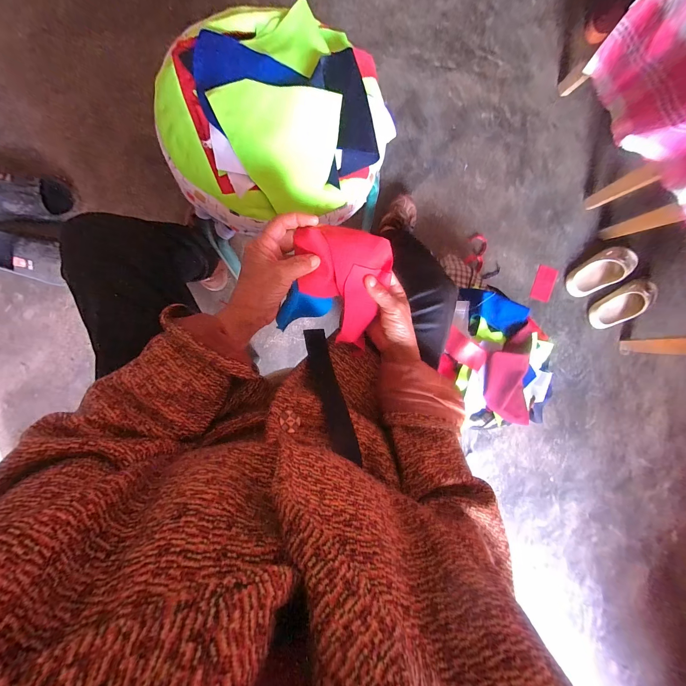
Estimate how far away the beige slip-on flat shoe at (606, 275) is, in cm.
86.0
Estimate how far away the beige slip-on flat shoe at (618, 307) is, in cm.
86.7
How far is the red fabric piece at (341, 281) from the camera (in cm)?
37.1
